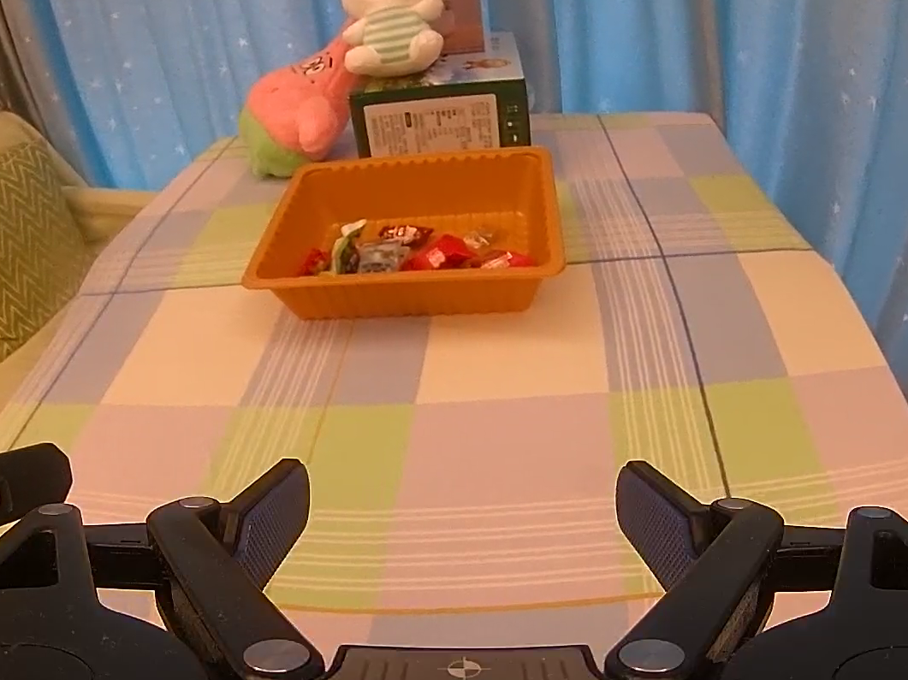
The distance separating the orange ribbed plastic tray at pixel 457,191 and the pink-and-green plush toy at pixel 295,110 is roughly twenty-six centimetres.
To fit around the orange ribbed plastic tray, the fingers should spread twenty-seven centimetres.
From the viewpoint of this photo, the orange ribbed plastic tray is sixty-eight centimetres away.
